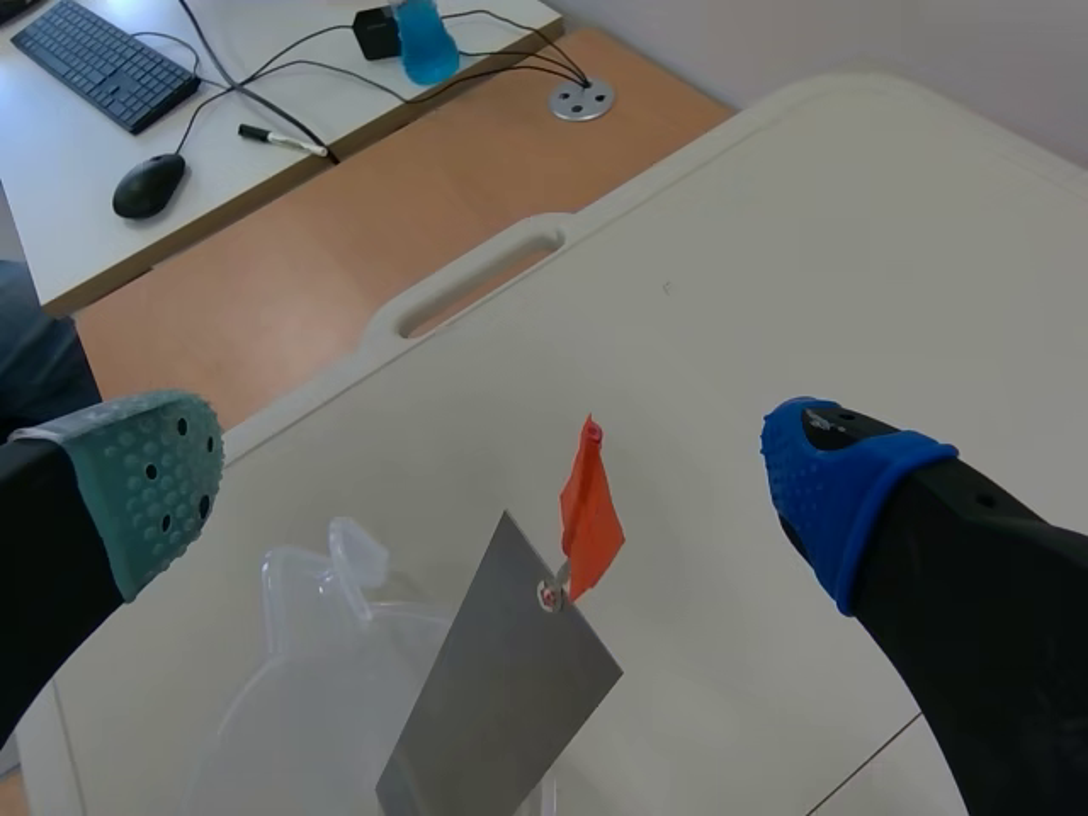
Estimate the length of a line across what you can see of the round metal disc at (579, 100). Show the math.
Actual span: about 7.6 cm
Edges: (549, 104), (615, 96)
Span in pixels = sqrt((615 - 549)^2 + (104 - 96)^2) = 66 px
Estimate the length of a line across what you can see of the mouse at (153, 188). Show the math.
Actual span: about 5.7 cm
Edges: (130, 171), (169, 200)
Span in pixels = sqrt((169 - 130)^2 + (200 - 171)^2) = 49 px
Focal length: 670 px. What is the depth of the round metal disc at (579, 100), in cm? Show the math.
Depth = focal length * actual span / span in pixels = 670 * 7.6 / 66 = 77.2 cm
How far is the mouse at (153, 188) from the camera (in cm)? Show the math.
Depth = focal length * actual span / span in pixels = 670 * 5.7 / 49 = 77.9 cm
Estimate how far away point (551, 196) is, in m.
0.69
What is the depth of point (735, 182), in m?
0.35
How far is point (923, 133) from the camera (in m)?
0.35
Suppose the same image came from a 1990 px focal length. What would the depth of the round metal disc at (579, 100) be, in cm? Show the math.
Depth = focal length * actual span / span in pixels = 1990 * 7.6 / 66 = 229.2 cm
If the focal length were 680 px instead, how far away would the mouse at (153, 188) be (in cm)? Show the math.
Depth = focal length * actual span / span in pixels = 680 * 5.7 / 49 = 79.1 cm
